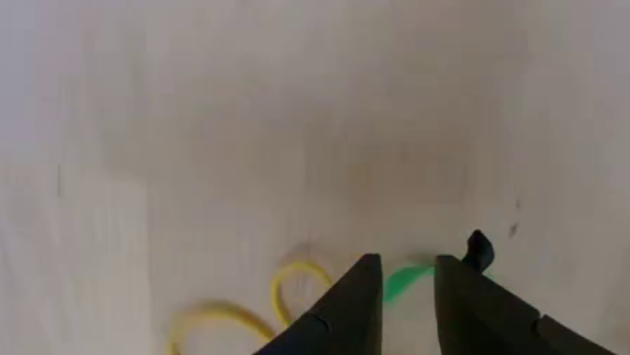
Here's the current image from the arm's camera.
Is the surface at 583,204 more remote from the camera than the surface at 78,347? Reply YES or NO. NO
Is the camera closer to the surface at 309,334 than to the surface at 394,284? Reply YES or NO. YES
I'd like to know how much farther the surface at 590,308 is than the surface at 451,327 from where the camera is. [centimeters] by 4.3 centimeters
